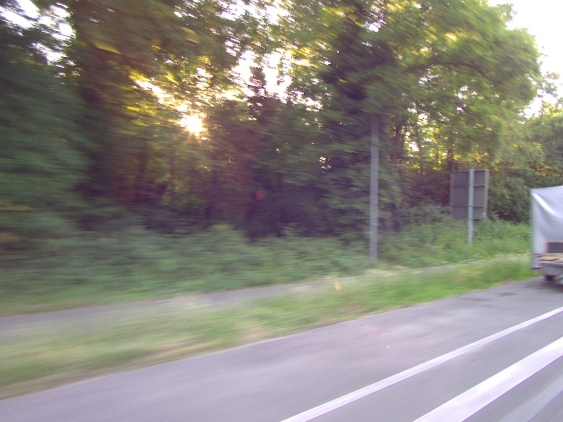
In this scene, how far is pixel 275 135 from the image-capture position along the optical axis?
46.7 ft

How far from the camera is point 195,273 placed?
10763 mm

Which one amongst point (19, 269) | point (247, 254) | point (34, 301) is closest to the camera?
point (34, 301)

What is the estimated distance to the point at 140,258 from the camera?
33.0 ft

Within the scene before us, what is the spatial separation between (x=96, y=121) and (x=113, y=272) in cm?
630

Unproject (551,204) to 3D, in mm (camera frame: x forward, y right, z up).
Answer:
(10213, 6665, 157)

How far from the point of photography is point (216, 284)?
9606 millimetres

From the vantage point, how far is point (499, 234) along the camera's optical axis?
78.3 ft

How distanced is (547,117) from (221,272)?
1637 inches

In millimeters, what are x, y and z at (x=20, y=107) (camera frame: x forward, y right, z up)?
(8542, -5401, 2063)

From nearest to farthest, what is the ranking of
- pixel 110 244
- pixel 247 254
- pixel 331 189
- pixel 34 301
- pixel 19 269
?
pixel 34 301 → pixel 19 269 → pixel 110 244 → pixel 247 254 → pixel 331 189

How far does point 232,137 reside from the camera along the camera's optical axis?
68.7 ft

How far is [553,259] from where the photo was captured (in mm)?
9835

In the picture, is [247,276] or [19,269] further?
[247,276]

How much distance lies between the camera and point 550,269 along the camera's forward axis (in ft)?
32.4

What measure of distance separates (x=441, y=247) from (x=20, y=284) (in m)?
16.0

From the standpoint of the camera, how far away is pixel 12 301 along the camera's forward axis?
7618mm

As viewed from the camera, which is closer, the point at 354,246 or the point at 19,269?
the point at 19,269

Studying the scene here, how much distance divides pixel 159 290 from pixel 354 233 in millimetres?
8911

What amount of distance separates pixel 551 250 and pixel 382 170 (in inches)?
254

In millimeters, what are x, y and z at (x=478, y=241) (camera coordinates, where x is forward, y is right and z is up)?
(18772, 8949, -1344)

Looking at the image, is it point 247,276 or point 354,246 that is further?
point 354,246

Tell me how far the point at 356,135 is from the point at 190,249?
25.5ft
